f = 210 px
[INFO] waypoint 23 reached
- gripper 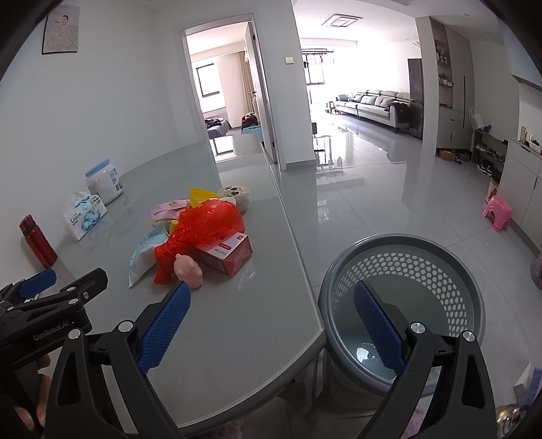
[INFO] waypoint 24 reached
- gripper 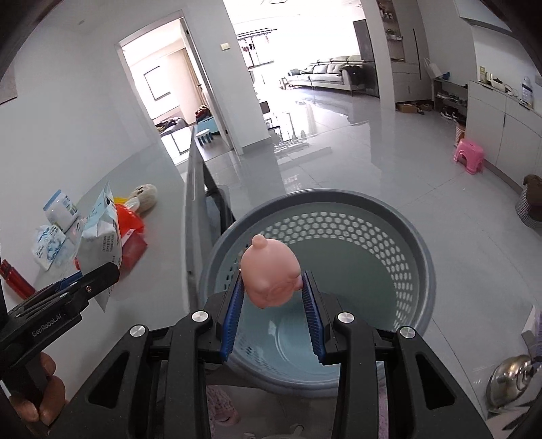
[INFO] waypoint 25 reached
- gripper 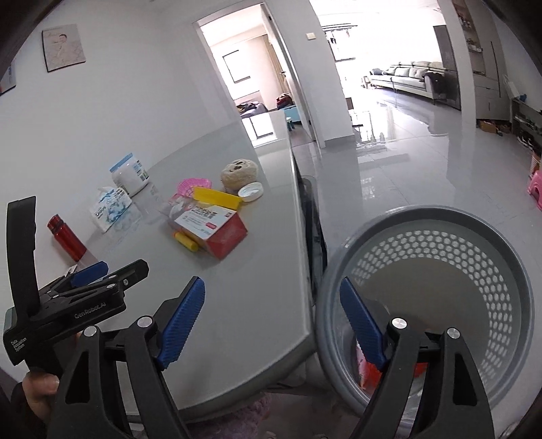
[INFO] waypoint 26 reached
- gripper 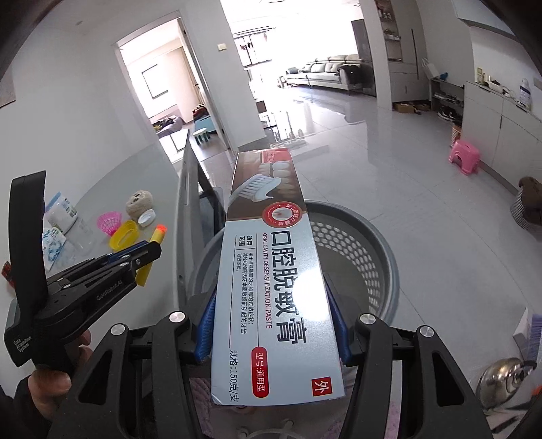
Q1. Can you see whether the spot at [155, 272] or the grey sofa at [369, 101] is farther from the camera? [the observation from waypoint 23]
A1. The grey sofa at [369, 101].

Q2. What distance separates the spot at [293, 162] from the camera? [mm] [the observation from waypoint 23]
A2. 2448 mm.

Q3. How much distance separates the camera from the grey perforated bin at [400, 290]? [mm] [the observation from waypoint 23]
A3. 346 mm.

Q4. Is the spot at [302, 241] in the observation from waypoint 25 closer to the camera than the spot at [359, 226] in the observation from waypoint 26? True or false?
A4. True.

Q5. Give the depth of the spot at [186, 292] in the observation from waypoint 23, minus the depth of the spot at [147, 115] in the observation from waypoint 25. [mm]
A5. -970 mm.

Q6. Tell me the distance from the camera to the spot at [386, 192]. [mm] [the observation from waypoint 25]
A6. 1341 mm.

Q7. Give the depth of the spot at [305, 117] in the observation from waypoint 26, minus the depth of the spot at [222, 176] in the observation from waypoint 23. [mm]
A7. 2216 mm.

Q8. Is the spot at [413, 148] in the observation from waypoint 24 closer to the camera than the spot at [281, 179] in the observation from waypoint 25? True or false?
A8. False.

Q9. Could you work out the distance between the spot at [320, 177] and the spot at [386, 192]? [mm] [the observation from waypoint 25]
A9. 620 mm.

